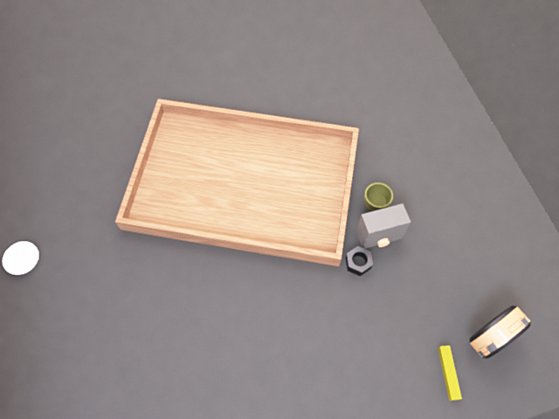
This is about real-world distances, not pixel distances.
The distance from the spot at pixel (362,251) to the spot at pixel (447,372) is 0.214 metres.
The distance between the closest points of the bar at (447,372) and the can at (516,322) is 0.028 metres.
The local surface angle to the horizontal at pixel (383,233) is 89°.
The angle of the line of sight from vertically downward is 26°.
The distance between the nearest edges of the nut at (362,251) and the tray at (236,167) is 0.008 metres.
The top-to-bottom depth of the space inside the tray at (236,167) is 0.023 metres.
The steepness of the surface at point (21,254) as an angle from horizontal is 0°.
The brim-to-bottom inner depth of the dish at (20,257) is 0.008 metres.
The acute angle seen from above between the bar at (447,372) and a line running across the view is 85°.
